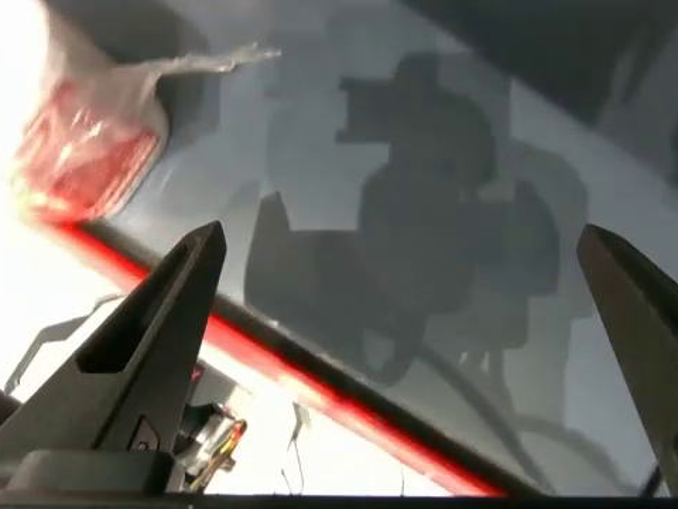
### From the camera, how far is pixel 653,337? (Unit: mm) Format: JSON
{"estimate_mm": 87}

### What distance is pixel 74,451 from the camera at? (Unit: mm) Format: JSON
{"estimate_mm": 67}

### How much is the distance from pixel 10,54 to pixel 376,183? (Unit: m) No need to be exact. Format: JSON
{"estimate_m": 0.11}

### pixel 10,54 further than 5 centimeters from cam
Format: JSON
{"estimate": true}

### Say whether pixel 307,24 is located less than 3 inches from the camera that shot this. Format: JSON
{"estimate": false}

